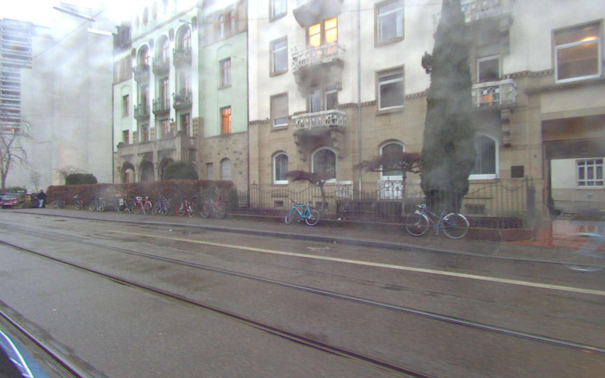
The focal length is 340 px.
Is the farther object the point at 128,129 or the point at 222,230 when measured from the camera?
the point at 128,129

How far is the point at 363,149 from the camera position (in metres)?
18.4

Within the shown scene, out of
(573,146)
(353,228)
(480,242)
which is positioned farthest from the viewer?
(573,146)

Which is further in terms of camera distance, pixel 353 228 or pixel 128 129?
pixel 128 129

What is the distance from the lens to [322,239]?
1037 centimetres

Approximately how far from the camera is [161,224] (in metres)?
14.9

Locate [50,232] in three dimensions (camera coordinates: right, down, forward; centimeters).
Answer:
(-955, 162, 1279)

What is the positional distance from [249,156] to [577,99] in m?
17.3

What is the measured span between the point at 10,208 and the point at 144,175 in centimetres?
1369

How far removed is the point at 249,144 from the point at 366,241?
599 inches

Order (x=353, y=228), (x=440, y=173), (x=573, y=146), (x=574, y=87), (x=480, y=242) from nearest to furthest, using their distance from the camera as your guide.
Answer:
1. (x=480, y=242)
2. (x=440, y=173)
3. (x=353, y=228)
4. (x=574, y=87)
5. (x=573, y=146)

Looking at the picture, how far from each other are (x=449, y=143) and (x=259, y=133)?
563 inches

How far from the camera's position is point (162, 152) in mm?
25782

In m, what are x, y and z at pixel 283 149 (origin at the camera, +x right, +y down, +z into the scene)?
(-1.18, -2.40, 21.66)

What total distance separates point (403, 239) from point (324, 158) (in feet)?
45.3

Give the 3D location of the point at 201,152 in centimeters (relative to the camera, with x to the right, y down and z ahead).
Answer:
(-776, -274, 2600)

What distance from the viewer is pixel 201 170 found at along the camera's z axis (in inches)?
1025

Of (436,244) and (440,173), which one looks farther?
(440,173)

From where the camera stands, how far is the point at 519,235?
30.9 ft

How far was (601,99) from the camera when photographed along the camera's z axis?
498 inches

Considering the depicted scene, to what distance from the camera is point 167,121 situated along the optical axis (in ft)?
94.7

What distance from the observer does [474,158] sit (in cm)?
1052

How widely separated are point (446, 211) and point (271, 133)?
14.2m
